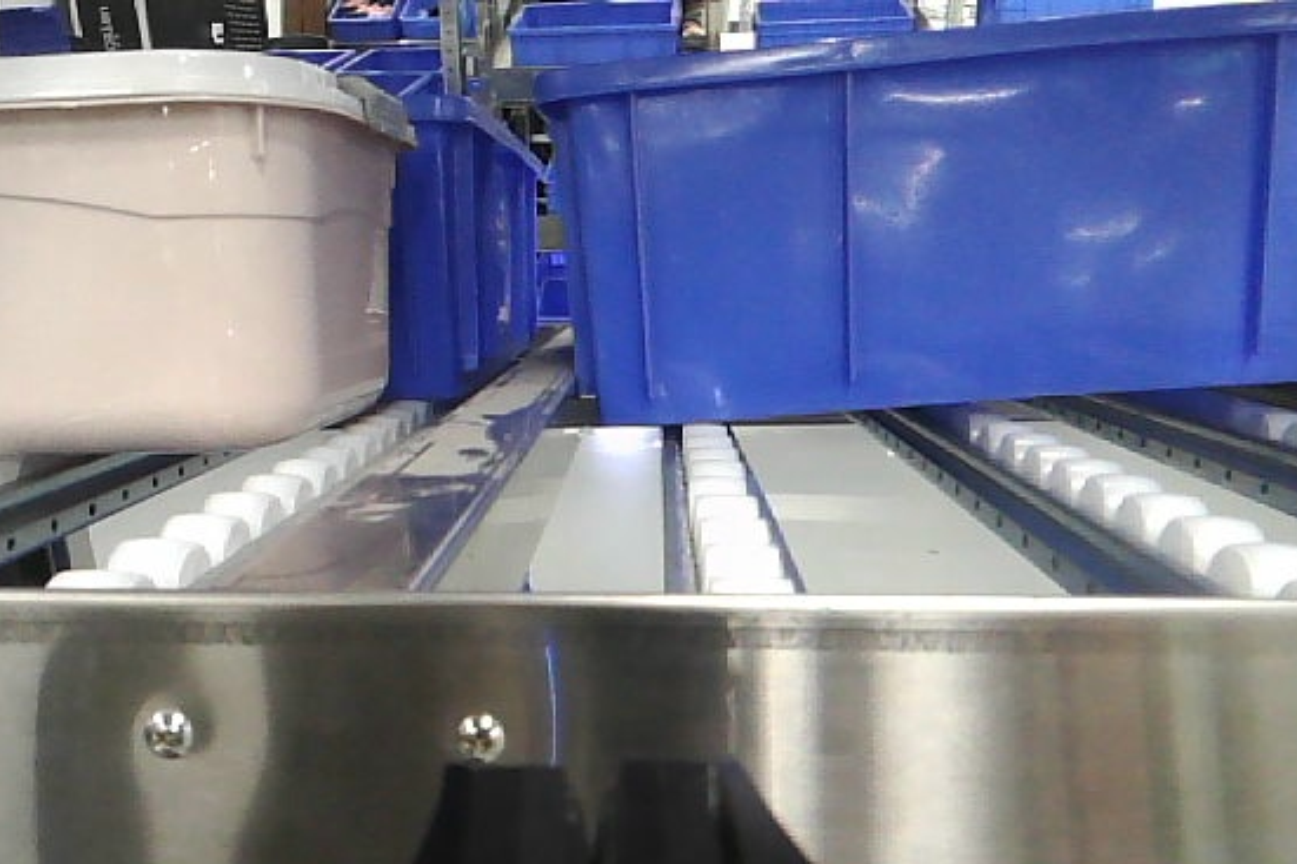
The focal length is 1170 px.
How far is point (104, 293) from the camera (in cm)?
45.0
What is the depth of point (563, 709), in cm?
20.6
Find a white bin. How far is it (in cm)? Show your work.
Position in the image: (97, 253)
Edges: (121, 52), (121, 448)
Span in pixels = 448 − 52 = 396 px
Actual span ≈ 14.9 cm
Distance from the camera = focal length × actual span ÷ span in pixels = 1170 × 14.9 ÷ 396 = 44.0 cm
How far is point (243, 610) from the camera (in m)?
0.206
